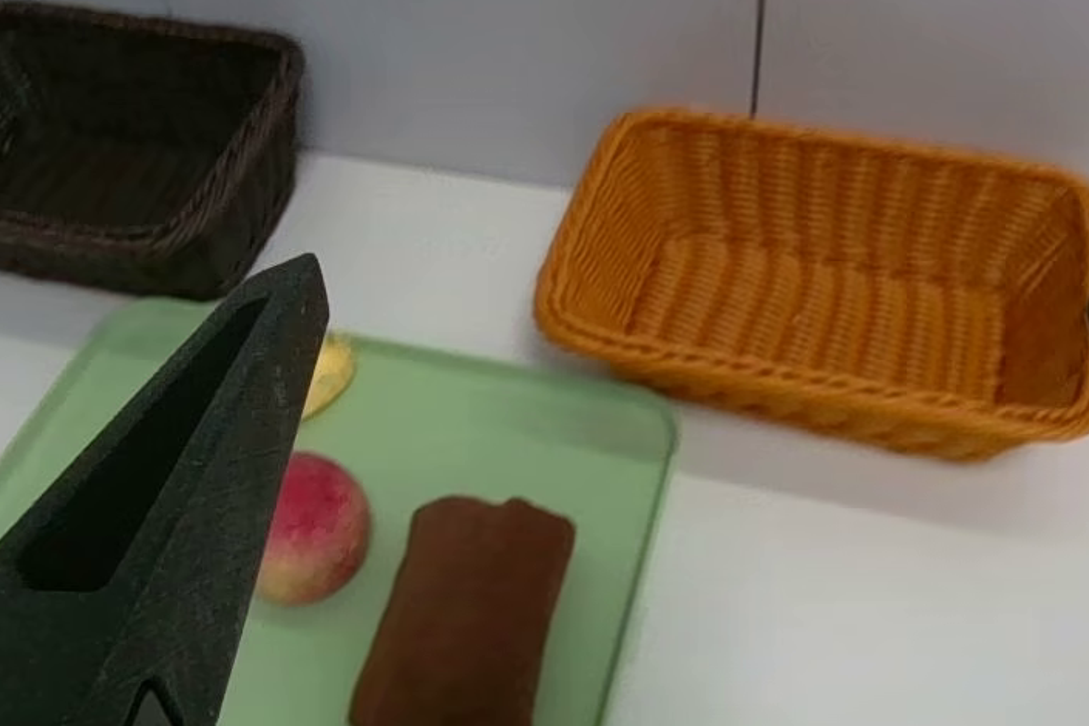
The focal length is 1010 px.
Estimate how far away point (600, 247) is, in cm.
58.9
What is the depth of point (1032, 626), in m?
0.501
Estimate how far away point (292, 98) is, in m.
0.642
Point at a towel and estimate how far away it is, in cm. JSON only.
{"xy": [464, 623], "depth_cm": 45.5}
